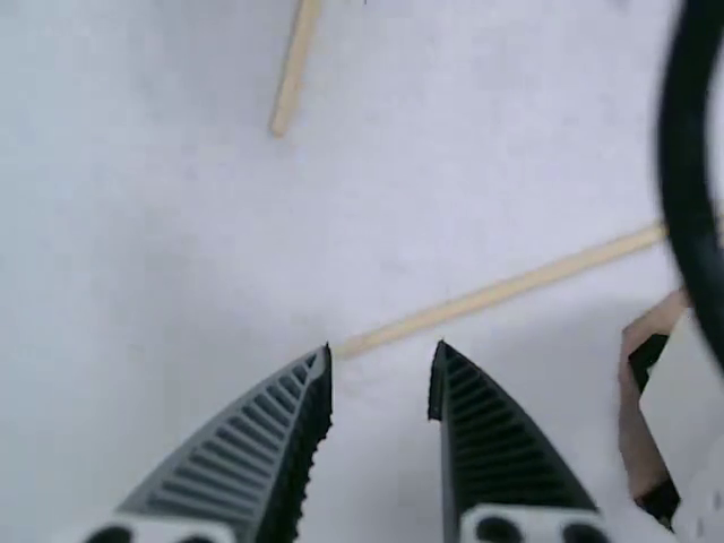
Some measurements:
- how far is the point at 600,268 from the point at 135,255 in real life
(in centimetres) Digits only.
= 18.2
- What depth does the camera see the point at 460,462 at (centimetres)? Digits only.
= 9.4
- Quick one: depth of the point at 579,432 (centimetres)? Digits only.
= 20.6
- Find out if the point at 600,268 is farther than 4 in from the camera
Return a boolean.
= True
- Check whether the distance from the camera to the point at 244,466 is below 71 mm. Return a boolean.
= False
